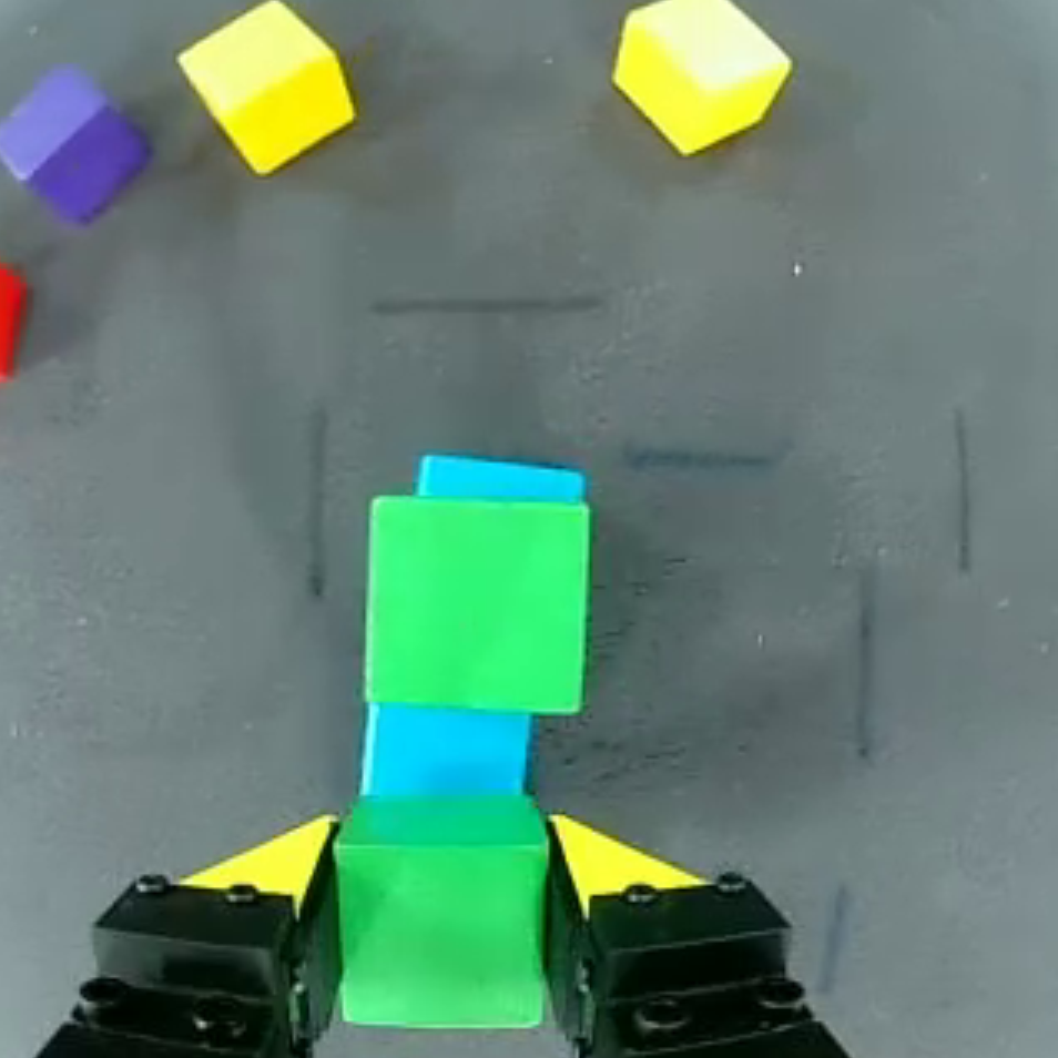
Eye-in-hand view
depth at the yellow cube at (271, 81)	13 cm
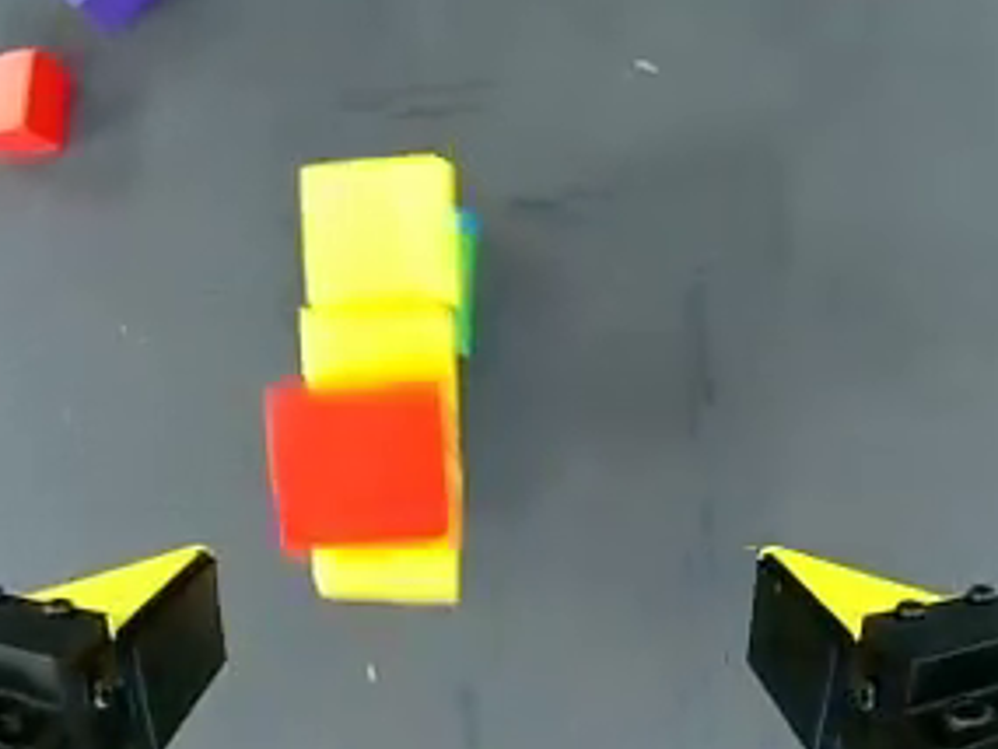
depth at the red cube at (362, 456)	14 cm
